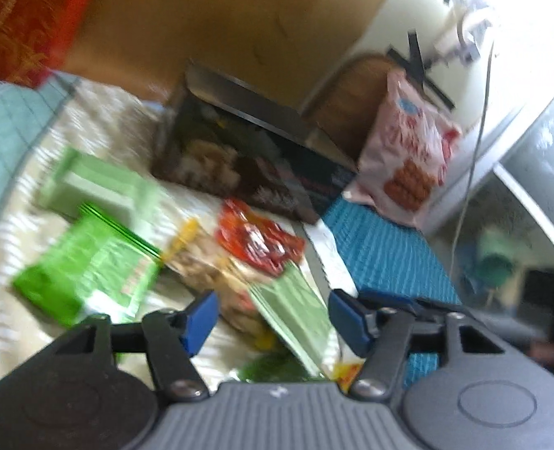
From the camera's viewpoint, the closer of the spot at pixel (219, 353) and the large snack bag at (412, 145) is the spot at pixel (219, 353).
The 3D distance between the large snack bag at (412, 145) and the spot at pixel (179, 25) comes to 15.8 inches.
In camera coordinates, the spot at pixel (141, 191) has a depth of 8.3 inches.
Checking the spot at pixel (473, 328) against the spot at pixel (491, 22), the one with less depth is the spot at pixel (473, 328).
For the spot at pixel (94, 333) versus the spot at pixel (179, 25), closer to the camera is the spot at pixel (94, 333).
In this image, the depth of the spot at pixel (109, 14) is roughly 11.3 inches.
